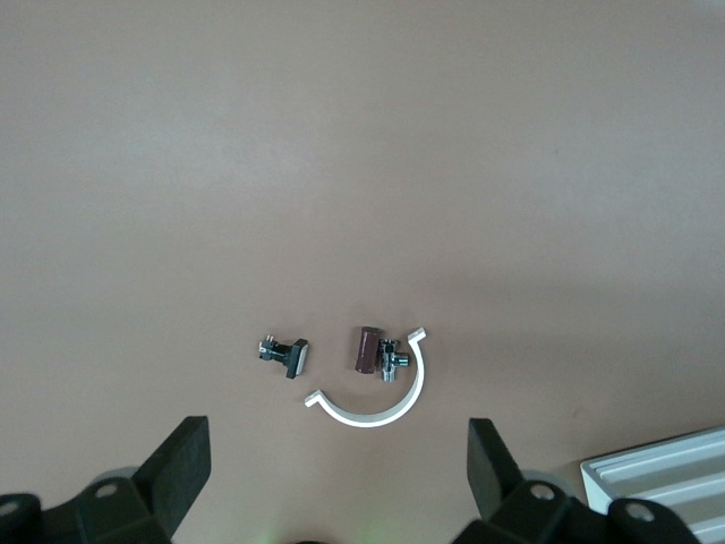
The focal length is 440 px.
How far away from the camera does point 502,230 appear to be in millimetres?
614

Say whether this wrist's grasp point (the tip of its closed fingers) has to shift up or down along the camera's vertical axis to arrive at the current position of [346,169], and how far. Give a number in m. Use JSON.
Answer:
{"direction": "up", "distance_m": 0.208}

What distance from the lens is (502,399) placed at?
65.1 centimetres

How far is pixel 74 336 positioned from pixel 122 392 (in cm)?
10.6

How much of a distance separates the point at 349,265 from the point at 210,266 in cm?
19.5

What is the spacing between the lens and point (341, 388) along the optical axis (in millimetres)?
644

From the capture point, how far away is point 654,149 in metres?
0.602

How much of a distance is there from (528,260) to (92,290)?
0.618 m

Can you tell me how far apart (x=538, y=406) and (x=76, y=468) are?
70.0 centimetres

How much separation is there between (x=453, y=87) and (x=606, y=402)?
20.09 inches

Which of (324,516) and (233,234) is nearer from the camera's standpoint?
(233,234)

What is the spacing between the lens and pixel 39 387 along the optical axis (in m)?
0.634

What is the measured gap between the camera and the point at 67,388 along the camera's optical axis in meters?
0.635

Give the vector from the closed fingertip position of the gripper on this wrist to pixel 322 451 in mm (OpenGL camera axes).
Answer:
(-55, -200, -494)

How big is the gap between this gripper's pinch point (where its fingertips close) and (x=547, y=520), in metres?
0.086

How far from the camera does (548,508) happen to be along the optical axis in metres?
0.099

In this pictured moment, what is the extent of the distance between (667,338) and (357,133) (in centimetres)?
54.1

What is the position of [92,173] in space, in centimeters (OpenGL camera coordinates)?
(-37.1, 14.0, -59.1)

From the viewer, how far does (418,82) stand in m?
0.582

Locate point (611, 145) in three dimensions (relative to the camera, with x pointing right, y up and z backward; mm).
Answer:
(337, 181, -600)

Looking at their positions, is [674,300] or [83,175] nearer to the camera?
[83,175]

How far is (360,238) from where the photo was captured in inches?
24.08

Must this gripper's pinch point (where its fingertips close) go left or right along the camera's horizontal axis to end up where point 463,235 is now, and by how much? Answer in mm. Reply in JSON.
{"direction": "right", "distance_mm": 147}

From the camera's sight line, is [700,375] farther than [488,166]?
Yes

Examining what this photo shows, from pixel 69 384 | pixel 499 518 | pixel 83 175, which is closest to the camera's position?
pixel 499 518

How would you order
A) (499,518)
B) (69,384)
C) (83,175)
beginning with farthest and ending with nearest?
(69,384) > (83,175) > (499,518)

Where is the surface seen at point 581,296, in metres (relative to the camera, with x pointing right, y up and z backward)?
(0.311, -0.028, -0.630)
